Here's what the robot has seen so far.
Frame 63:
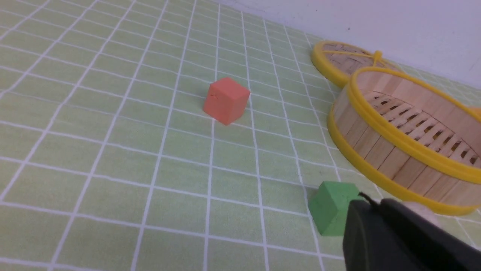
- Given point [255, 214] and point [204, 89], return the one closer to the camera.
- point [255, 214]
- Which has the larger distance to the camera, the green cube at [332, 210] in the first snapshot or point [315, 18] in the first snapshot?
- point [315, 18] in the first snapshot
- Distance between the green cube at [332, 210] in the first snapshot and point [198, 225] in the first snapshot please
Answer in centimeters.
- 11.7 cm
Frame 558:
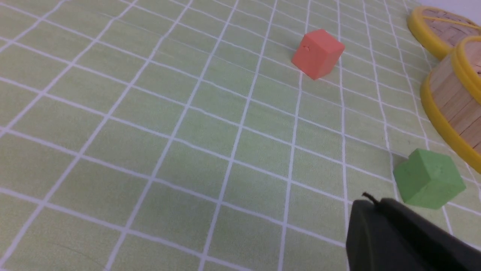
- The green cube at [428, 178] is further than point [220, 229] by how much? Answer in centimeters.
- 5.4 cm
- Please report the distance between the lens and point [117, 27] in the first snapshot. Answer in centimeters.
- 48.9 cm
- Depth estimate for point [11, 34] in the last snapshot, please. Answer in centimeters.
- 27.2 cm
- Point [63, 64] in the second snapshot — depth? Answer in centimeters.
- 26.9 cm
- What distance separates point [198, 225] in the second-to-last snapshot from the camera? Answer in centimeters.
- 27.0 cm
